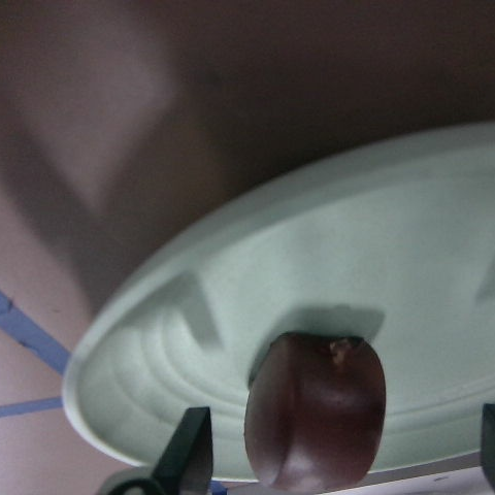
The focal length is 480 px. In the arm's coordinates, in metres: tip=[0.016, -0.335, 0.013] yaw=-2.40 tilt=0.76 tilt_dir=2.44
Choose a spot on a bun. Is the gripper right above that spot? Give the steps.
Bun: pixel (317, 411)
Going straight down, the gripper lands at: (344, 420)
Error right in the image: about -0.011 m
Error up in the image: about 0.026 m
Image right, in the arm's axes = (cos(yaw), sin(yaw)) = (cos(-2.40), sin(-2.40)) = (-0.737, -0.675)
Image up, in the arm's axes = (-sin(yaw), cos(yaw)) = (0.675, -0.737)
Move = error right * image right + error up * image up = -0.011 * (-0.737, -0.675) + 0.026 * (0.675, -0.737) = (0.026, -0.012) m
Goal = tip + move = (0.016, -0.335) + (0.026, -0.012) = (0.042, -0.347) m
Distance to move = sqrt(0.026^2 + (-0.012)^2) = 0.029 m
Lined up (within 0.02 m)? 0.029 >= 0.02, so no
